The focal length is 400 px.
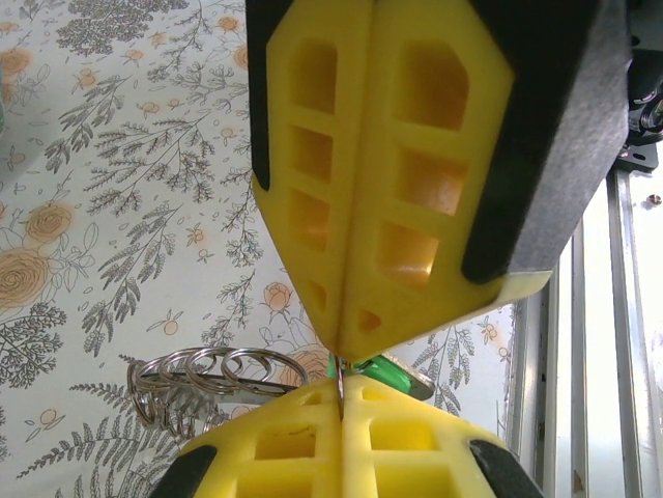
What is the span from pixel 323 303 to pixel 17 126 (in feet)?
1.132

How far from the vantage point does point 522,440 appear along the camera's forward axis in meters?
0.228

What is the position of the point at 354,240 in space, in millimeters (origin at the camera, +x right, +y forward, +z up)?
(3, 65, 2)

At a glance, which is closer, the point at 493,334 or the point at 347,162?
the point at 347,162

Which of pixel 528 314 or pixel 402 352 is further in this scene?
pixel 528 314

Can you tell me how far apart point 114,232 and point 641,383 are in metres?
0.352

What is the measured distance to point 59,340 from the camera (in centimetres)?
22.9

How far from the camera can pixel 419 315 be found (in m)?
0.061

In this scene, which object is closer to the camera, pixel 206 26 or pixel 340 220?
pixel 340 220

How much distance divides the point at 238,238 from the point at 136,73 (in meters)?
0.190

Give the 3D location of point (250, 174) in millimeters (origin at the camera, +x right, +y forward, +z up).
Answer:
(-63, 300, 56)

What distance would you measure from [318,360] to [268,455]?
0.168 meters

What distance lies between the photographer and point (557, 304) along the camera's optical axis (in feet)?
0.895

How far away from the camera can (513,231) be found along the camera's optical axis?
0.156 ft

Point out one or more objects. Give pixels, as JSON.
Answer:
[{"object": "split rings", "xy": [202, 378]}]

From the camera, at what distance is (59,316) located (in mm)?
236

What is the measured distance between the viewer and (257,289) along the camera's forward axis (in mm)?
256

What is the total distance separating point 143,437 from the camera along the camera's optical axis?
21.0cm
